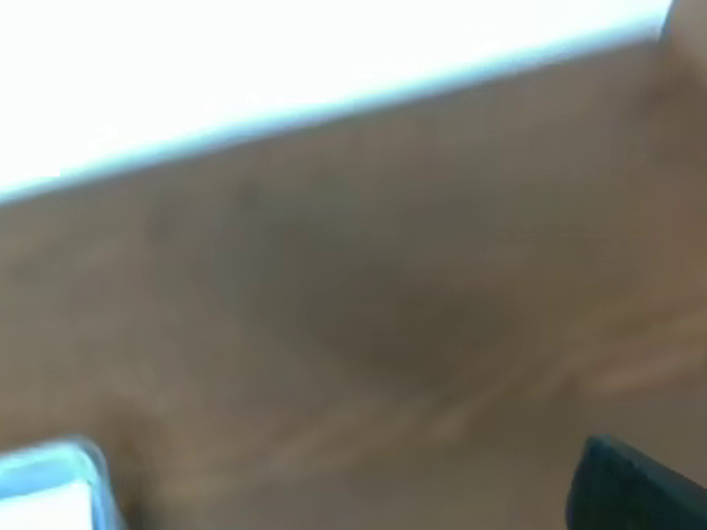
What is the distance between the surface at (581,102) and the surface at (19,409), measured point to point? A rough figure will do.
0.58 m

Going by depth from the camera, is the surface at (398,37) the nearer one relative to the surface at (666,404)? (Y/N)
N

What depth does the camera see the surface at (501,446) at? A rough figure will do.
0.56 m

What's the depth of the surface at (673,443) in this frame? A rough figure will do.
0.56 m

